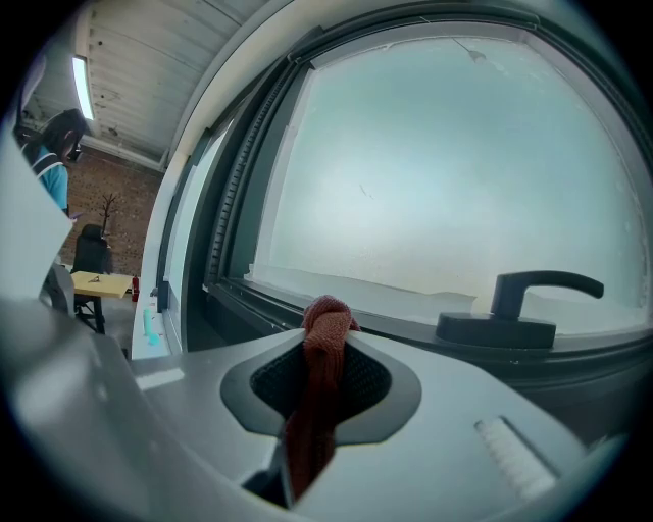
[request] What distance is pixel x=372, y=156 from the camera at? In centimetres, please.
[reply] 20.0
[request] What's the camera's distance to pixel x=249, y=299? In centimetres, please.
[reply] 19.6
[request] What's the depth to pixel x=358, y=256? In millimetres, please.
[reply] 191
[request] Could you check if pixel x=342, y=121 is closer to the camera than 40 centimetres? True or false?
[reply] true
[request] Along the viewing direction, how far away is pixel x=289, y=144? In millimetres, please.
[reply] 318
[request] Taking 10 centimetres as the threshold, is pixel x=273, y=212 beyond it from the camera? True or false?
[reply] true
